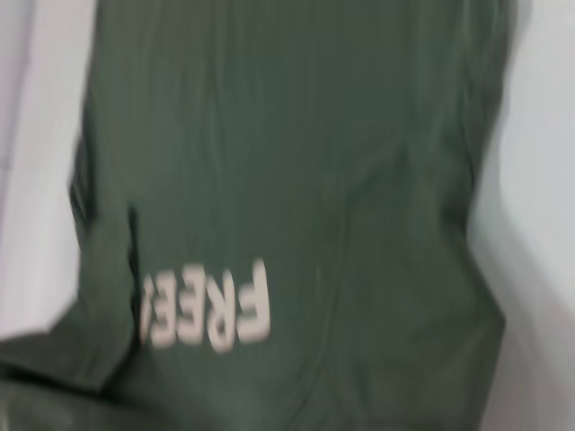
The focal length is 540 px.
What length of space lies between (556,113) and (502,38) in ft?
0.17

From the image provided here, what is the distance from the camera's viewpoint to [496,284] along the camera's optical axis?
0.811 feet

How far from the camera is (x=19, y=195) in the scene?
2.678ft

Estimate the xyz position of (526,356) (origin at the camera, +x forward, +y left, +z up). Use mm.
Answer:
(232, -99, -59)

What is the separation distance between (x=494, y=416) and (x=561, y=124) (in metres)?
0.13

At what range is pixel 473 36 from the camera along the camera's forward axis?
278mm

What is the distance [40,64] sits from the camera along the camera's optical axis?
84.6 cm

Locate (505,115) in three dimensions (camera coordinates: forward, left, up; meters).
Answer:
(0.261, -0.101, 0.049)

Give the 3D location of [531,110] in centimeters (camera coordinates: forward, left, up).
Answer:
(25.4, -11.0, 4.9)

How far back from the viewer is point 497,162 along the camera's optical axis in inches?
10.20

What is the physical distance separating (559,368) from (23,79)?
0.88 m

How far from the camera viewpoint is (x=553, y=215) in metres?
0.23

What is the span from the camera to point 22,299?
73.1cm

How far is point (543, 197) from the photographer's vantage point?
0.24 meters

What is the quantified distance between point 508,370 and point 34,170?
2.399ft

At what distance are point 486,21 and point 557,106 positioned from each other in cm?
6.0

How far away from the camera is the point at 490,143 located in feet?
0.87
